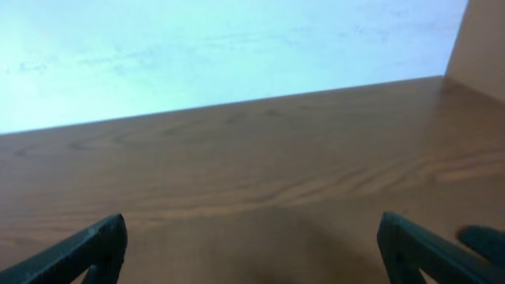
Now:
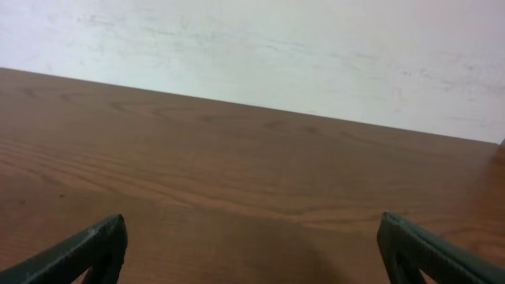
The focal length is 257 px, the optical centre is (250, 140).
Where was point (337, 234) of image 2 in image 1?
[311, 205]
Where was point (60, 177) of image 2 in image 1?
[33, 235]
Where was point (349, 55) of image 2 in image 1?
[285, 32]
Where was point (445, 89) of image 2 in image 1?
[381, 39]
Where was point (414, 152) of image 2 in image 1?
[369, 106]
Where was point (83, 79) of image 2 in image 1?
[33, 128]
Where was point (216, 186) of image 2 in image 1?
[190, 195]
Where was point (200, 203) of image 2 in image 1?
[178, 217]
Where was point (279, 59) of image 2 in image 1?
[221, 54]
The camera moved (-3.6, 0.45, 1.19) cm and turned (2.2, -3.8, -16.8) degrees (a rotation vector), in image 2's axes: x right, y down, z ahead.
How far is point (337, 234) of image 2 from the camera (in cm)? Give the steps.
Same point in image 1: (311, 205)
Lens distortion: small
Corrected for the turn = (311, 205) rotated by (-2.2, 3.8, 16.8) degrees = (306, 234)
Parallax in x = 306 - 337 = -31 px
Pixels from centre = 306 - 250 = 56 px
Depth = (focal length * move right - pixels from centre * move ahead) / parallax = (257 * (-3.6) - 56 * 1.19) / (-31) = (-925.2 - 66.64) / (-31) = -991.84 / (-31) = 32.0 cm
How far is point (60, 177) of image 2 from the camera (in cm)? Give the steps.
Same point in image 1: (33, 235)
Lens distortion: small
Corrected for the turn = (33, 235) rotated by (-2.2, 3.8, 16.8) degrees = (40, 179)
Parallax in x = 40 - 60 = -20 px
Pixels from centre = 40 - 250 = -210 px
Depth = (focal length * move right - pixels from centre * move ahead) / parallax = (257 * (-3.6) - (-210) * 1.19) / (-20) = (-925.2 - (-249.9)) / (-20) = -675.3 / (-20) = 33.8 cm
